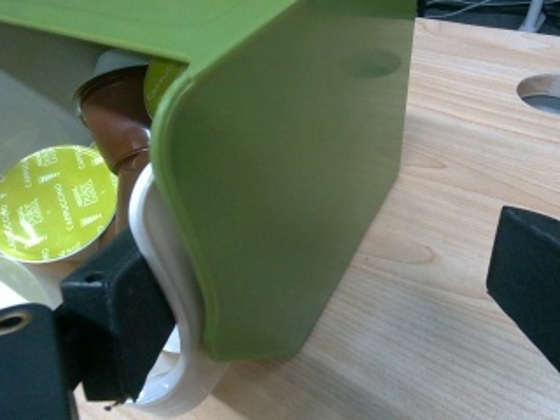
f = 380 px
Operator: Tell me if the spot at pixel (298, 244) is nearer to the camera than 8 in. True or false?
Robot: true
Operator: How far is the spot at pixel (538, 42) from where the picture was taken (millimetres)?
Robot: 290 mm
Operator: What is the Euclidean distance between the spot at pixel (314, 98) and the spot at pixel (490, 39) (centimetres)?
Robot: 28.5 cm
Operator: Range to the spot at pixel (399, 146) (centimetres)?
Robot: 19.6 cm
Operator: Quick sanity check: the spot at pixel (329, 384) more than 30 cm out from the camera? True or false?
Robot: false
